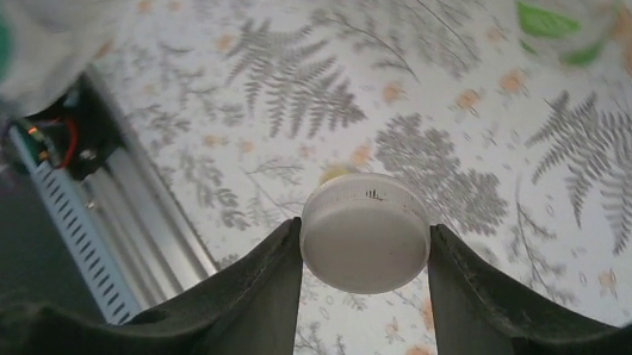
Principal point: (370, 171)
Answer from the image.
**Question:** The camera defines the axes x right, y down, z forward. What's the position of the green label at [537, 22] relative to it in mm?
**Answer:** [98, -89, 275]

